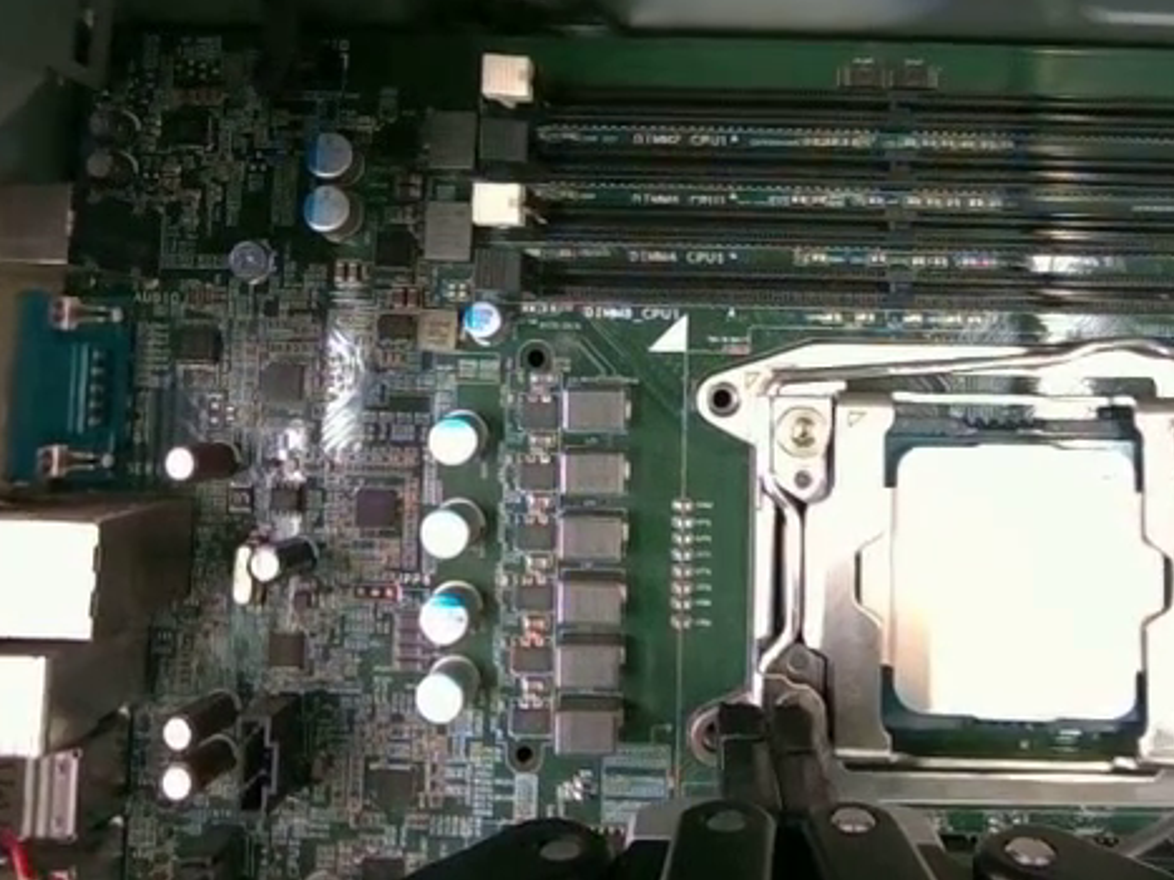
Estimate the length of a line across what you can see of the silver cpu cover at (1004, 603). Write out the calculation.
Actual size ≈ 7.5 cm
Edge pixels: (1002, 348), (1006, 804)
Size in the image = √((1006 − 1002)² + (804 − 348)²) = 456 px
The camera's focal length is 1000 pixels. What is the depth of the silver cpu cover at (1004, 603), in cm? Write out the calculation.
Distance = focal length × actual size / size in the image = 1000 × 7.5 / 456 = 16.4 cm
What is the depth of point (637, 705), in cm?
16.5
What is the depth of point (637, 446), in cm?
16.8
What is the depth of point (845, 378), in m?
0.166
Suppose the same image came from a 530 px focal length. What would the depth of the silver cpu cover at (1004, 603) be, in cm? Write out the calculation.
Distance = focal length × actual size / size in the image = 530 × 7.5 / 456 = 8.7 cm
